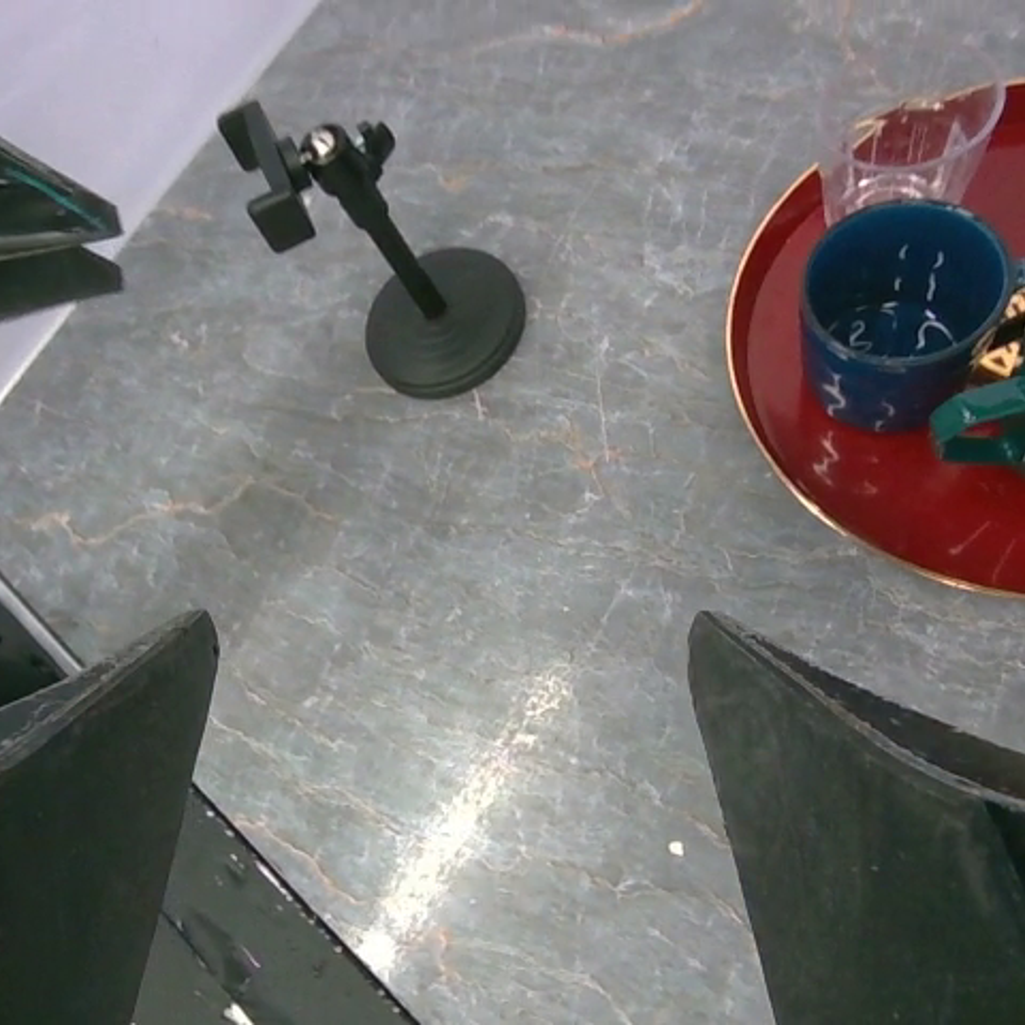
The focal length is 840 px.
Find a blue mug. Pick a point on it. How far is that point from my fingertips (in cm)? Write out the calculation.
Where the fingertips would meet: at (451, 631), depth ~ 14.9 cm
Blue mug: at (908, 282), depth ~ 42.1 cm
Ahead = object depth - fingertip depth = 42.1 - 14.9 = 27.2 cm
Right of the fingertips ~ 22.9 cm
Down from the fingertips ~ -13.8 cm
Distance = sqrt(ahead**2 + right**2 + down**2) = sqrt(27.2**2 + 22.9**2 + (-13.8)**2) = 38.1 cm
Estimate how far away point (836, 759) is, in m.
0.09
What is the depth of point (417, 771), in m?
0.47
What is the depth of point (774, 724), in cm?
10.9
